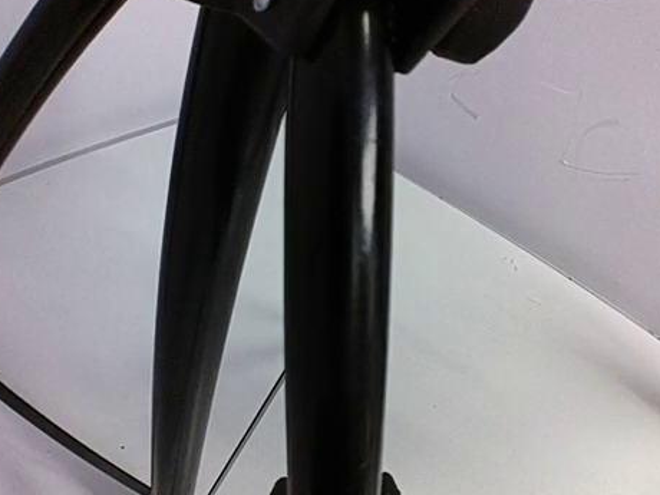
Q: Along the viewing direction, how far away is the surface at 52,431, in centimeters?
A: 24.0 centimeters
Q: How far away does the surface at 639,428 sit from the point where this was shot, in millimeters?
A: 380 millimeters
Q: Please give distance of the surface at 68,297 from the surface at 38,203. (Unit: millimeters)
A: 122 millimeters
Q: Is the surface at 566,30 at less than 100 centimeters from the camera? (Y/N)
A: Y
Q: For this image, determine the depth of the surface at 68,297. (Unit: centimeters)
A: 32.0 centimeters
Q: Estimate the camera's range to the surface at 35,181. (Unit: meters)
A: 0.404 meters
